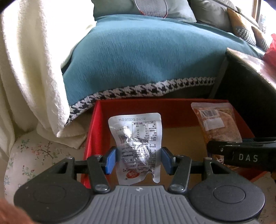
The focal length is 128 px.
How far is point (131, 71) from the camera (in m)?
0.19
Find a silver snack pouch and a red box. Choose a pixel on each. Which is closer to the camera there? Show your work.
Silver snack pouch: pixel (136, 146), depth ≈ 13.5 cm
Red box: pixel (97, 138), depth ≈ 18.5 cm
Depths: 13.5 < 18.5
Answer: silver snack pouch
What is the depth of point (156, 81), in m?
0.21
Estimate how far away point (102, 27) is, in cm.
25.4
